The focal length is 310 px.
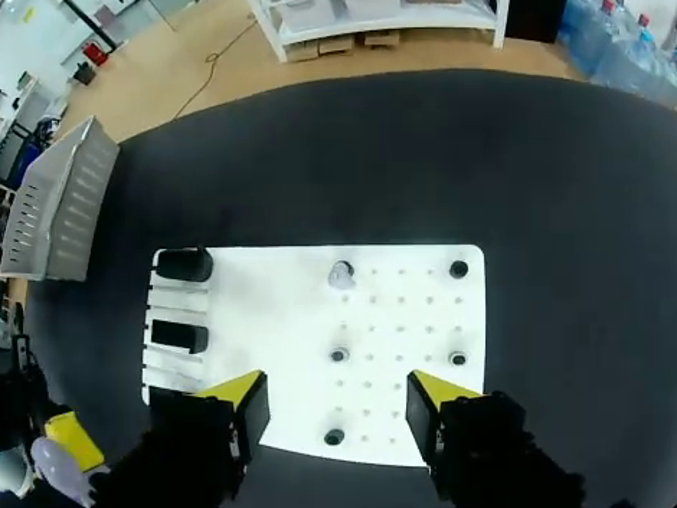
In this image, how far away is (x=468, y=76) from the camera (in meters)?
0.249

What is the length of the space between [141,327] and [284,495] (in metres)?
0.214

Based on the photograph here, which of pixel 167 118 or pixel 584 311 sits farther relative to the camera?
pixel 167 118

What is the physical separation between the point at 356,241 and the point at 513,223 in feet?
0.398

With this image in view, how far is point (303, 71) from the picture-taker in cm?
134.7

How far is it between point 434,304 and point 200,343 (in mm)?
180

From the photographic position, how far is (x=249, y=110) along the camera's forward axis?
0.997ft

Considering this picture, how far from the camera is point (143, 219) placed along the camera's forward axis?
11.89 inches

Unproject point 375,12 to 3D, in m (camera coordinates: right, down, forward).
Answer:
(0.158, -1.140, 1.088)

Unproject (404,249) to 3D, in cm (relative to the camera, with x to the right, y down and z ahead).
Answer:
(4.6, -0.3, 21.3)

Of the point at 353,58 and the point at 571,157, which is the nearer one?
the point at 571,157

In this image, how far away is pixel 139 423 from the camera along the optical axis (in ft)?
0.772

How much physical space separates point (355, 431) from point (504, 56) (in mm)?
1650

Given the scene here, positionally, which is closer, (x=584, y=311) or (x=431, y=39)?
(x=584, y=311)

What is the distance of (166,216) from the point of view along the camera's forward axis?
29.1 cm

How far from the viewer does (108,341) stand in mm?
273

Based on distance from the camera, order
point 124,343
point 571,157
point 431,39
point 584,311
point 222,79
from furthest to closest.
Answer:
point 222,79 > point 431,39 > point 124,343 > point 571,157 > point 584,311

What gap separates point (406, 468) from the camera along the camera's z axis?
0.569 feet

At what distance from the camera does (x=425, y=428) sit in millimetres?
81

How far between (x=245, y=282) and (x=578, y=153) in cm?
31.4

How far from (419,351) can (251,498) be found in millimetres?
195

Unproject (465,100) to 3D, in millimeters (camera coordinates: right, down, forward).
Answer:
(117, -146, 242)

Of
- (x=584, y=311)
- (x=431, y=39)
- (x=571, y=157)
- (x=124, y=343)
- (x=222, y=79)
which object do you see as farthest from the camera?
(x=222, y=79)
